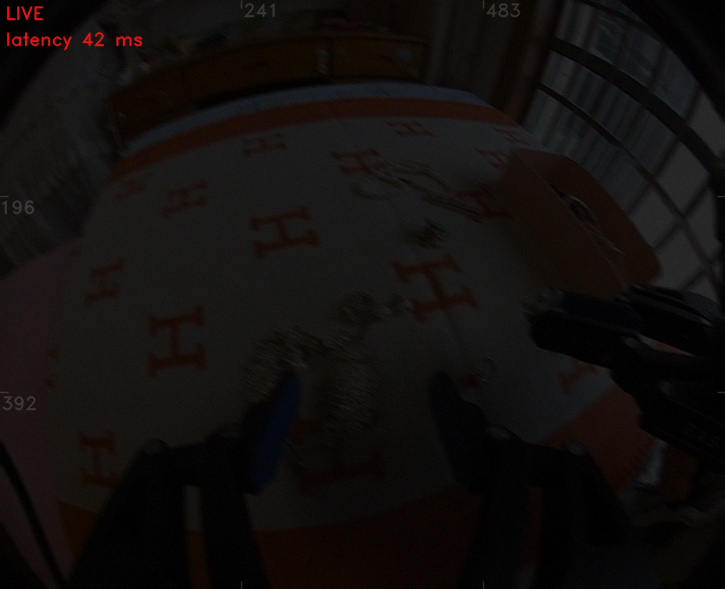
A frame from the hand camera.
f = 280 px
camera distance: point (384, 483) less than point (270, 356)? Yes
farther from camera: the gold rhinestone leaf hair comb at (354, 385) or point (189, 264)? Point (189, 264)
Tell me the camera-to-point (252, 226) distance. 19.4 cm
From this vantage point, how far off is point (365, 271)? 17.9 cm
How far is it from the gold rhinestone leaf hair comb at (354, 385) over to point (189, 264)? 14.8 cm
